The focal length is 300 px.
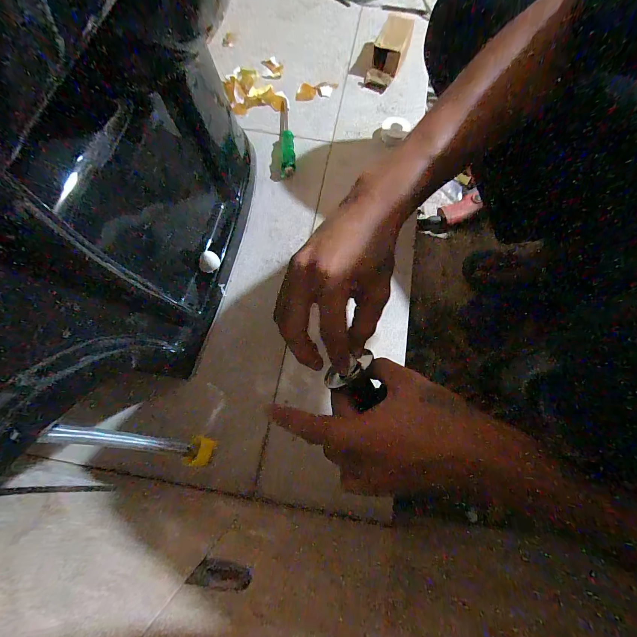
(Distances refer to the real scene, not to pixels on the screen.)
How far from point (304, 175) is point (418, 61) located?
0.335m

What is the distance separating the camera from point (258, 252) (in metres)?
0.489

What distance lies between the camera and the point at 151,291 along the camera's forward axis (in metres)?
0.393

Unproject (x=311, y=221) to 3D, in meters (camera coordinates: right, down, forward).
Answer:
(-0.012, -0.167, 0.525)

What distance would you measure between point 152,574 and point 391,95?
2.517 ft

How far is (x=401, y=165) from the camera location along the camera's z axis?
22.60 inches

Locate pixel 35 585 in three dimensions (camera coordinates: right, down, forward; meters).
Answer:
(-0.142, 0.134, 0.149)

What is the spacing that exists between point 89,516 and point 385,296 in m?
0.292

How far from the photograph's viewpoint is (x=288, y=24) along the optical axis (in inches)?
26.62

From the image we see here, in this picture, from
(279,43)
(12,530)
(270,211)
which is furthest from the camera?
(279,43)

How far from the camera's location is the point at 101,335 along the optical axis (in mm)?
364

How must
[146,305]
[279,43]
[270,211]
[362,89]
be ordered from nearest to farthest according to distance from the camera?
[146,305] → [270,211] → [362,89] → [279,43]

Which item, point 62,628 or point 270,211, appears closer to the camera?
point 62,628

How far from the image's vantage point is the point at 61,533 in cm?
20.5

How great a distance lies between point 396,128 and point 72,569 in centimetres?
69.1

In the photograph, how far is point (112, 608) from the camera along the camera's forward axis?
14.3cm

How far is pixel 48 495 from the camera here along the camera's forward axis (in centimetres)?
26.3

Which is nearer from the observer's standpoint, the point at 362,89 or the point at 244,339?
the point at 244,339

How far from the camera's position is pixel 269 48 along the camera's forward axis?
701 mm

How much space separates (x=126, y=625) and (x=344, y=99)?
0.735 m

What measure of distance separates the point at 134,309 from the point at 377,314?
31.4 centimetres

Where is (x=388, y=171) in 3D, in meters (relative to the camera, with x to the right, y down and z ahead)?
(0.135, -0.281, 0.581)
